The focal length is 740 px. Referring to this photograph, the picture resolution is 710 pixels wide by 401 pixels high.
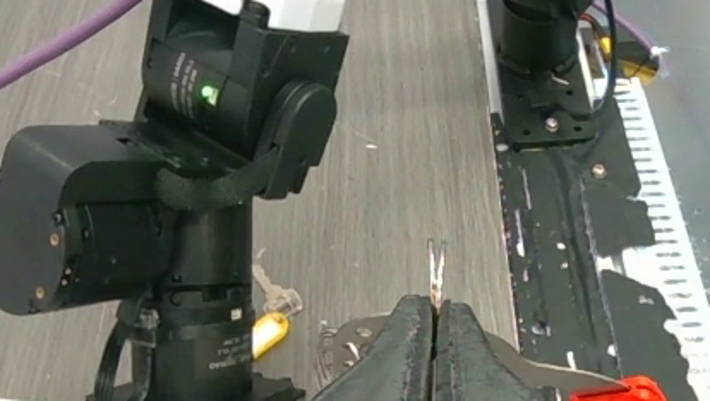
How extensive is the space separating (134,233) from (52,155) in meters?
0.043

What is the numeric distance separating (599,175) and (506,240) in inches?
3.56

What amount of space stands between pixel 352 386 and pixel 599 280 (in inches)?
16.82

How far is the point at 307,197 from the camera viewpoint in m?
0.570

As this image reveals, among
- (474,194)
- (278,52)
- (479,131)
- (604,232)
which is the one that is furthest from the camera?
(479,131)

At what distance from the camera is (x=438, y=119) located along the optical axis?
604 mm

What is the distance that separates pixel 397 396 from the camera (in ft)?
0.300

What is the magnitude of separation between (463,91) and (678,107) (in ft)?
0.577

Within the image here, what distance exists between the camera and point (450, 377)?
99 millimetres

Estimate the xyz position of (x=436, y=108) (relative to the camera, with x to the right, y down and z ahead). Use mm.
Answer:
(69, -76, 612)

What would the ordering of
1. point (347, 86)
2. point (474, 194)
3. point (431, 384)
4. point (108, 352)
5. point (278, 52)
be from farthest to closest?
1. point (347, 86)
2. point (474, 194)
3. point (108, 352)
4. point (278, 52)
5. point (431, 384)

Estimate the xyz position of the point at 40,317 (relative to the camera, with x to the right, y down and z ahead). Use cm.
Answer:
(-21.5, 8.1, 53.5)

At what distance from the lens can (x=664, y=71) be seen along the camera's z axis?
23.83 inches

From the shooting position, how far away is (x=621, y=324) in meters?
0.465

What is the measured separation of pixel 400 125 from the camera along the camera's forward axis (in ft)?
1.981

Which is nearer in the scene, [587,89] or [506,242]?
[506,242]

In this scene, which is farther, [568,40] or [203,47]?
[568,40]

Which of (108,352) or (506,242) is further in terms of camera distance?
(506,242)

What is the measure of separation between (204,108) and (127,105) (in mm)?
365

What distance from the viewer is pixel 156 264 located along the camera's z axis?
1.038 feet

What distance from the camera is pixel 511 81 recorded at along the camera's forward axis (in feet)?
1.985

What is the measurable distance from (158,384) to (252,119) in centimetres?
13.1

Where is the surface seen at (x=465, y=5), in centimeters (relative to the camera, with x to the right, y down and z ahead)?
(10.4, -18.1, 68.9)
